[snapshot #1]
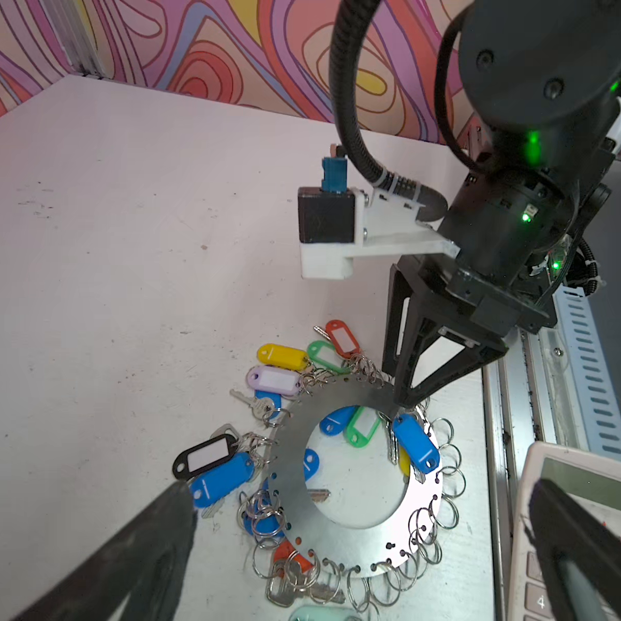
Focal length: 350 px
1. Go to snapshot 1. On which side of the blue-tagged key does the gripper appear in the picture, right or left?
left
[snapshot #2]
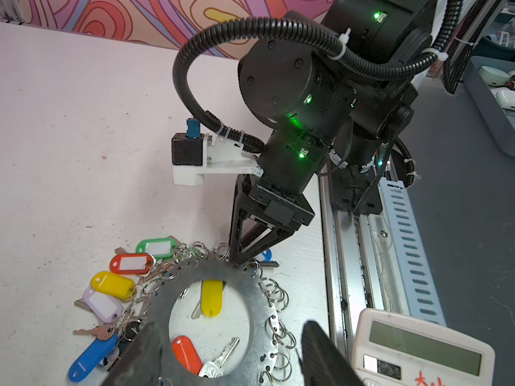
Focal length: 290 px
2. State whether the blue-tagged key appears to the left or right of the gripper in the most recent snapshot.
left
